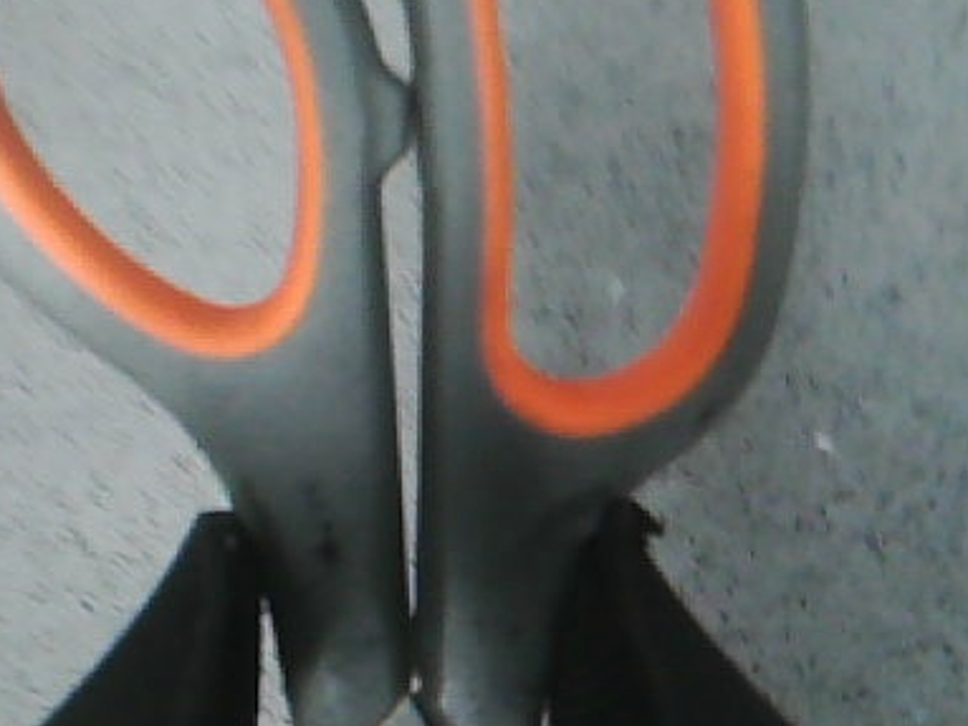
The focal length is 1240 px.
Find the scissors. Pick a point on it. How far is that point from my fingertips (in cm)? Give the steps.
Where the fingertips would meet: pixel (414, 612), depth ~ 11.6 cm
Scissors: pixel (420, 699), depth ~ 11.5 cm
Forward = object depth - fingertip depth = 11.5 - 11.6 = -0.1 cm
Right of the fingertips ~ 0.1 cm
Down from the fingertips ~ 0.8 cm
Distance = sqrt(forward**2 + right**2 + down**2) = sqrt((-0.1)**2 + 0.1**2 + 0.8**2) = 0.8 cm
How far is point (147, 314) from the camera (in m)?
0.106
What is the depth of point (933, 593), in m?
0.286
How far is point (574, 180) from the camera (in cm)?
33.0
